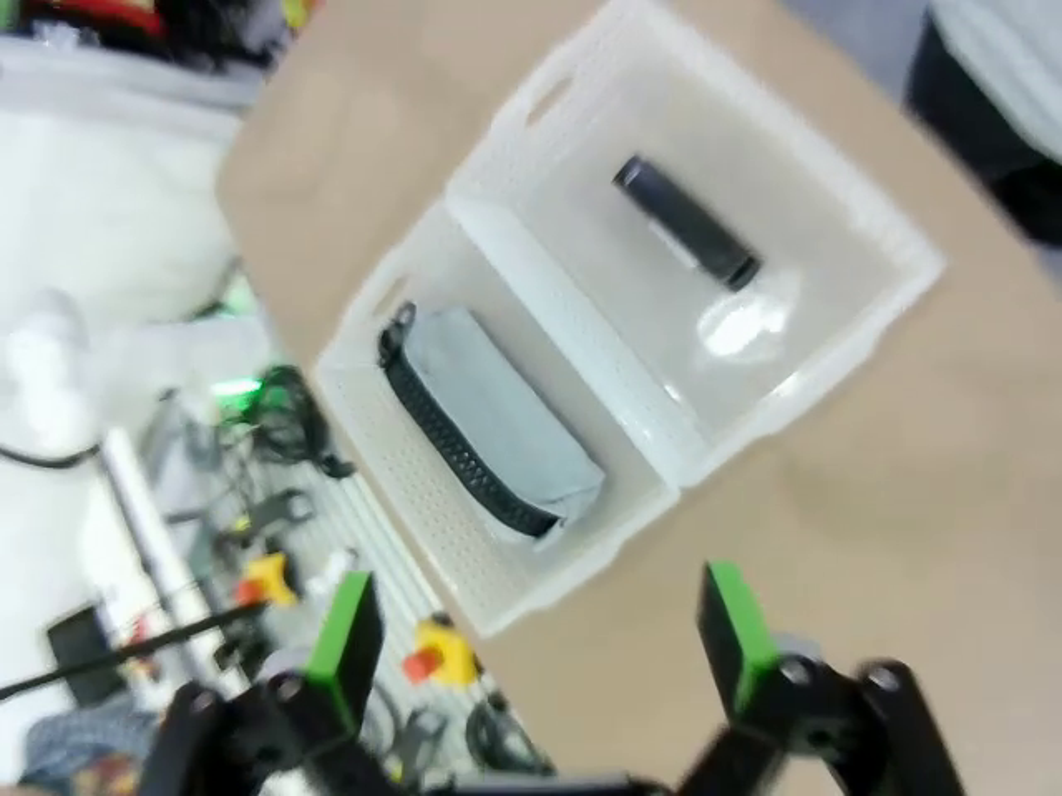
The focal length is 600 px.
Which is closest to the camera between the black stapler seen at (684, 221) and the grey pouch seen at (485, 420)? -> black stapler
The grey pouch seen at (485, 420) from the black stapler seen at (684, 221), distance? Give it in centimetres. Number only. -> 22.5
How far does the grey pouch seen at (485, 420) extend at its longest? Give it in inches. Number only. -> 7.7
